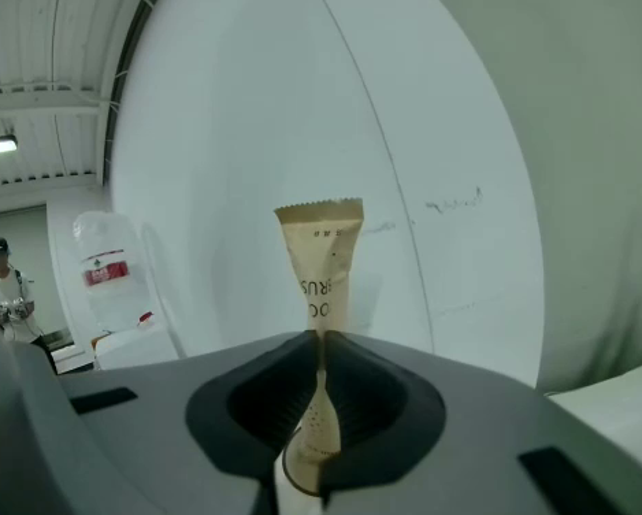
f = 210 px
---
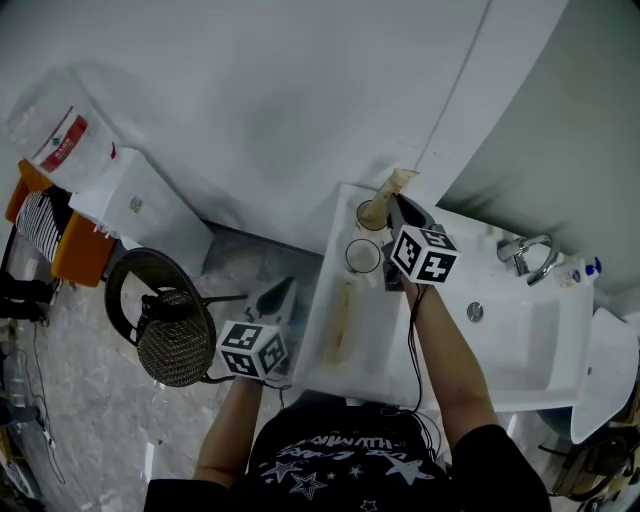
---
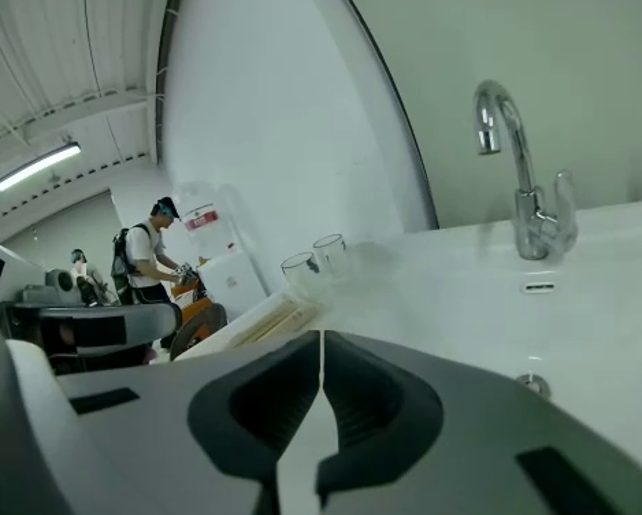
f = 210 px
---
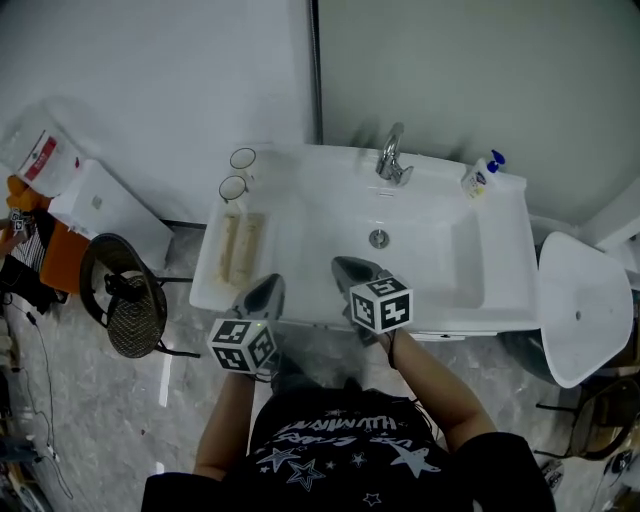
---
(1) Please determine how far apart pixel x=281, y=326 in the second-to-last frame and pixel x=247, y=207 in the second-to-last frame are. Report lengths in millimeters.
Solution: 786 mm.
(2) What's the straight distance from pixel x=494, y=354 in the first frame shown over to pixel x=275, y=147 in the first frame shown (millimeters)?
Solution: 295 mm.
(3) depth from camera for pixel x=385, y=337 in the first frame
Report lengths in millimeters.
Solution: 195 mm.
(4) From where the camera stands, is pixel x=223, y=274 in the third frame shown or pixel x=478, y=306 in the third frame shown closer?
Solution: Pixel x=478, y=306 in the third frame shown.
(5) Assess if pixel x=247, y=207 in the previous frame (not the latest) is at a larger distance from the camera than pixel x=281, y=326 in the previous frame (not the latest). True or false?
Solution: True.
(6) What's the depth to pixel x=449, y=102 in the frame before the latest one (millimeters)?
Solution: 356 mm.
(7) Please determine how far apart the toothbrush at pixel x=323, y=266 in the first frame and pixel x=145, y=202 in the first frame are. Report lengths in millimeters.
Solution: 849 mm.
